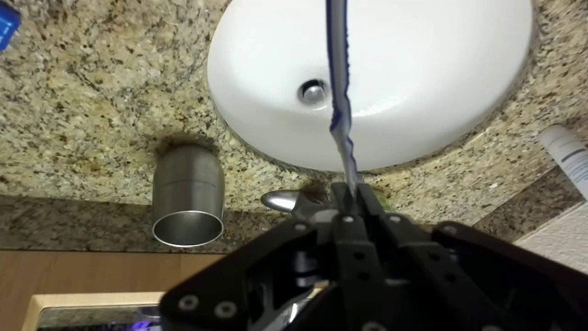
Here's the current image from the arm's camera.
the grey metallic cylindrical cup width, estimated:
3.2 inches
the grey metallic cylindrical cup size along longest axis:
5.0 inches
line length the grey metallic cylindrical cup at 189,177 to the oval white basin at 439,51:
13.2 inches
